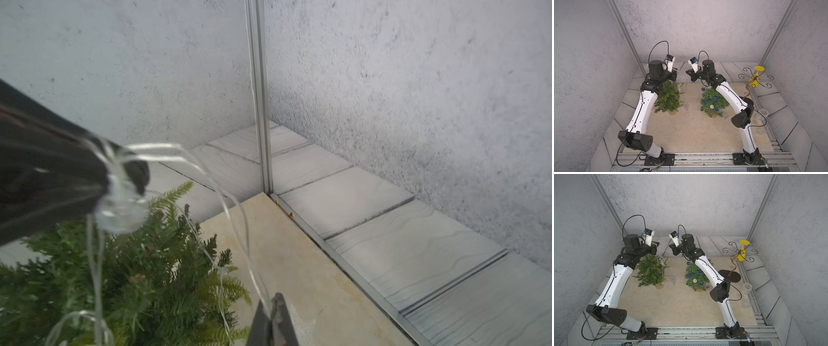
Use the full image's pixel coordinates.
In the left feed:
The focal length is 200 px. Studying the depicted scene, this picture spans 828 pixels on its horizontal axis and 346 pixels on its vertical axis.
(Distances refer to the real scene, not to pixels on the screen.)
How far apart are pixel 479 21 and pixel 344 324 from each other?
1.471ft

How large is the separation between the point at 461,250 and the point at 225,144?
0.540m

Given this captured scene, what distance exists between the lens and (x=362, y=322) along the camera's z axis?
36.4cm

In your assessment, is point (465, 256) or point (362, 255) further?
point (362, 255)

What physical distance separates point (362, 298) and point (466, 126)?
320 mm

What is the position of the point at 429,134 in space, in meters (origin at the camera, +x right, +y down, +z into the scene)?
(0.233, -0.055, 0.313)

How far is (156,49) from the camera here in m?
0.405

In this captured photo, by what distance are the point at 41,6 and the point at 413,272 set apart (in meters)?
0.719

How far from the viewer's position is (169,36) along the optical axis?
16.14 inches

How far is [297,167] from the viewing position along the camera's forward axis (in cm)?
59.3

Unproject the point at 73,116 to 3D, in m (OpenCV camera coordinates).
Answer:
(-0.375, -0.095, 0.371)

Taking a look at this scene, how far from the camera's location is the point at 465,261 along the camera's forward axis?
0.316 m

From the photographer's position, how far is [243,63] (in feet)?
1.697

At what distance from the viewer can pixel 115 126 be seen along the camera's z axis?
0.414m

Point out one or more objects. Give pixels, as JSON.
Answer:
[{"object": "string light", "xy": [119, 206]}]

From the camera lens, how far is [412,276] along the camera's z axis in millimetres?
362

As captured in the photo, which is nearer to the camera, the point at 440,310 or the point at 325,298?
the point at 440,310

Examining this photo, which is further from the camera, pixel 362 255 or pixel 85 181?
pixel 362 255
